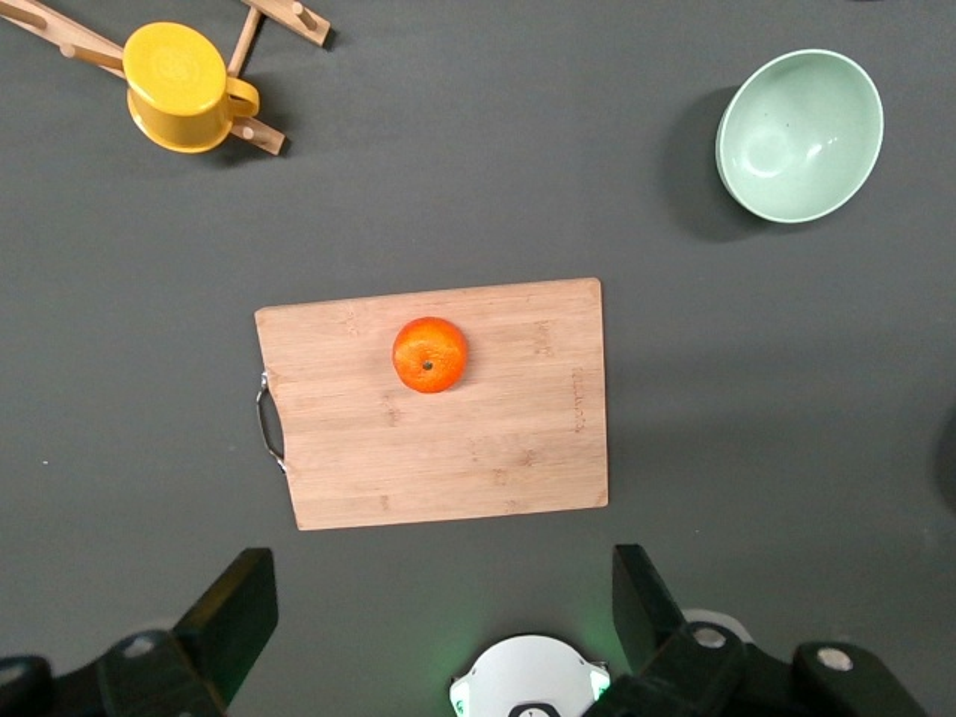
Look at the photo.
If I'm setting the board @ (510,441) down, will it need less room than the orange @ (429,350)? No
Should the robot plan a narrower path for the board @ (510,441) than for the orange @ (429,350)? No
